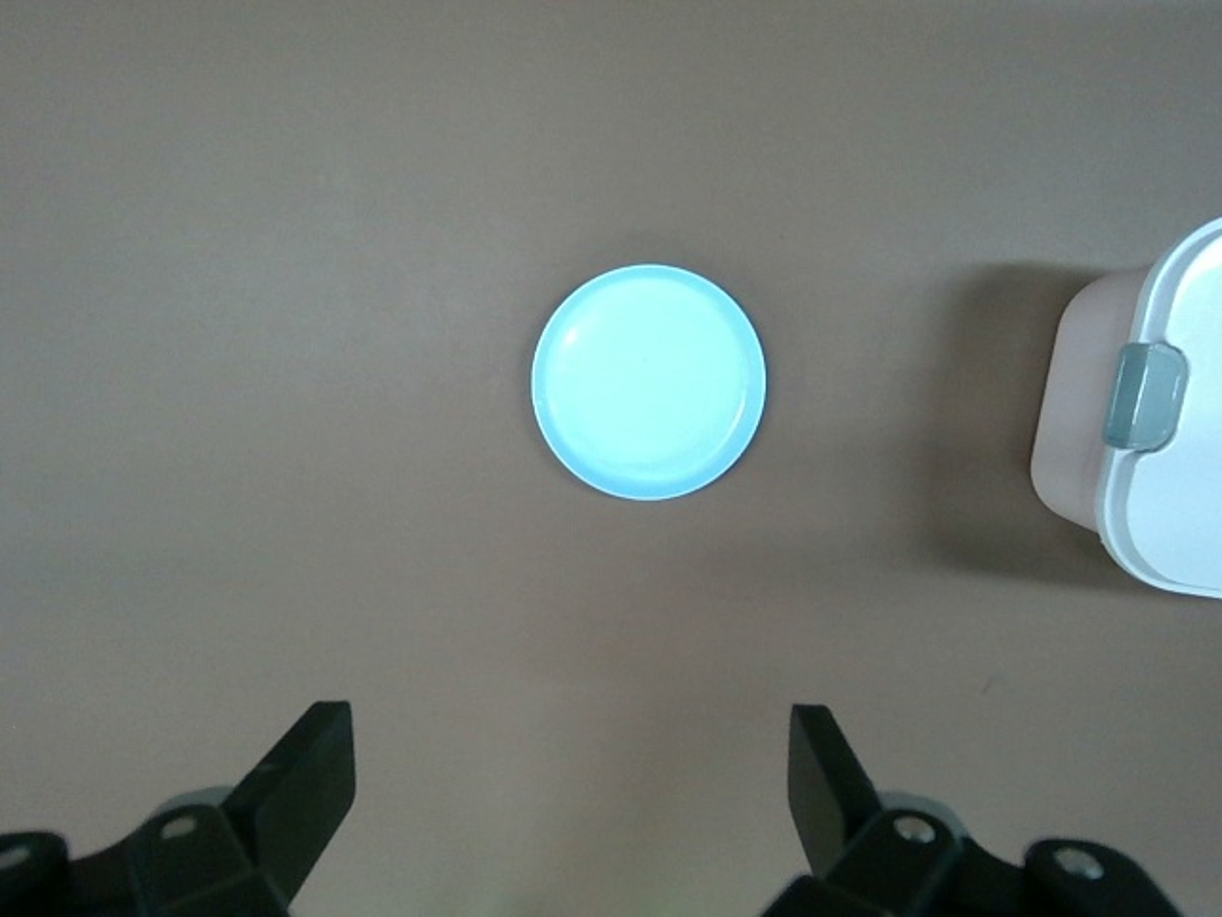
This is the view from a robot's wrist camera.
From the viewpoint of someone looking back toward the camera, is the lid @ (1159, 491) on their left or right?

Left.

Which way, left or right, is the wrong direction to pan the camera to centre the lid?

Left.

